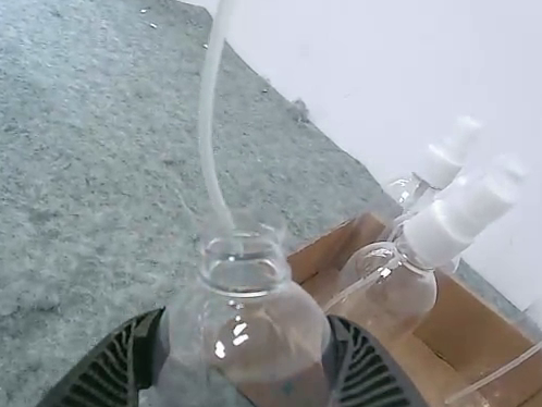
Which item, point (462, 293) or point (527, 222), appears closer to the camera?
point (462, 293)

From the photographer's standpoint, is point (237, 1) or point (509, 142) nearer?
point (509, 142)

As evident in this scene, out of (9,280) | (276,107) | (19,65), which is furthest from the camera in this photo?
(276,107)

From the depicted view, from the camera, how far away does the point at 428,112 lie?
44.0 cm

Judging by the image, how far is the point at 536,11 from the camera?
37.5 cm

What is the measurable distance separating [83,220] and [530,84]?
33.5 cm

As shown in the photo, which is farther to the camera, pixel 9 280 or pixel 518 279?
pixel 518 279

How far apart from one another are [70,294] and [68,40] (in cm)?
26.9

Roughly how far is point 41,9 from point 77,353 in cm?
34.9

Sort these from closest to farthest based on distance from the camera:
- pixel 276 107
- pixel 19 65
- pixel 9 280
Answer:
1. pixel 9 280
2. pixel 19 65
3. pixel 276 107

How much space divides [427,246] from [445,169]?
0.073 metres

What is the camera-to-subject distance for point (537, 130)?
0.384 m

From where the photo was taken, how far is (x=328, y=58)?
0.500 meters

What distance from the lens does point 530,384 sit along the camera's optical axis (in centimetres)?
27.5

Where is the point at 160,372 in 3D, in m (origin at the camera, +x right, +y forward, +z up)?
(-0.027, 0.117, -0.041)

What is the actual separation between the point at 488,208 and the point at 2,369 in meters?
0.197

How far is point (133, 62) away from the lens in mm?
436

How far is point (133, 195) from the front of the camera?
0.977 ft

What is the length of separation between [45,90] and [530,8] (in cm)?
35.8

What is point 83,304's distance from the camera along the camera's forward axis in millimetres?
225

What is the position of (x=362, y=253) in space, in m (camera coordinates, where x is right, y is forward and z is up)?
(0.042, 0.227, -0.023)

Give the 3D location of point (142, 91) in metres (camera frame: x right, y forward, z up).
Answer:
(-0.105, 0.402, 0.091)

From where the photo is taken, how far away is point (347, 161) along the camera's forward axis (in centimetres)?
48.4
